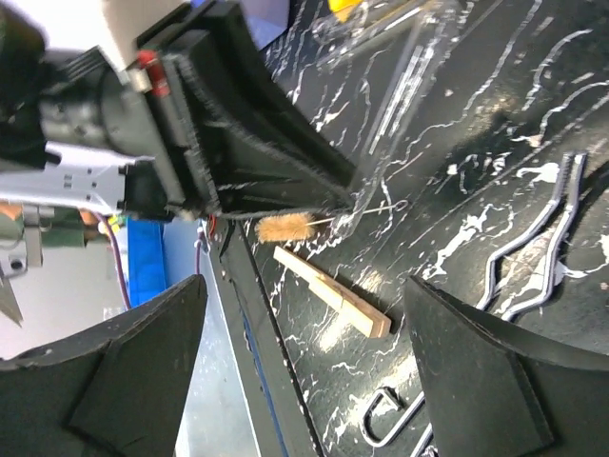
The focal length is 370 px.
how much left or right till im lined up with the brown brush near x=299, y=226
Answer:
left 6 mm
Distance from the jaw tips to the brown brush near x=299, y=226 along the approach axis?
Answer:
150 mm
